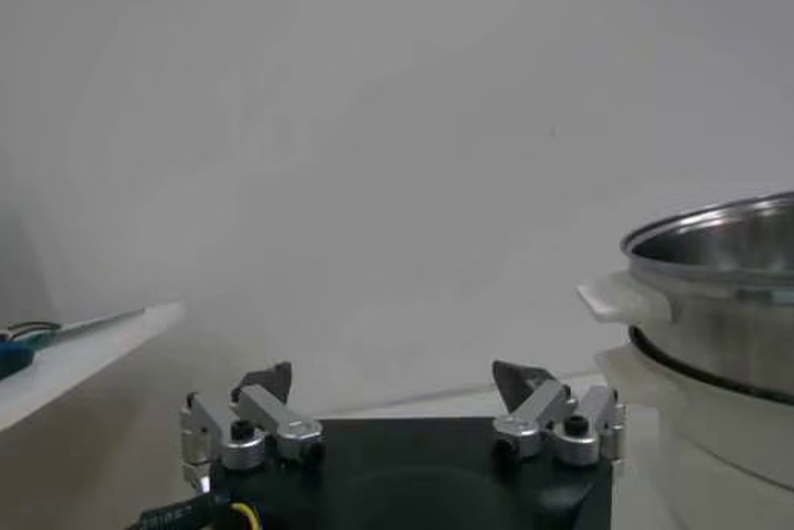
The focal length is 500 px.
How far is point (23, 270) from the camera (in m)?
0.75
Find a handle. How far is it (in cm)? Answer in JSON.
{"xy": [618, 297], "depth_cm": 34.9}
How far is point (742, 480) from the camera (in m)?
0.30
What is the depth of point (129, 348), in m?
0.51
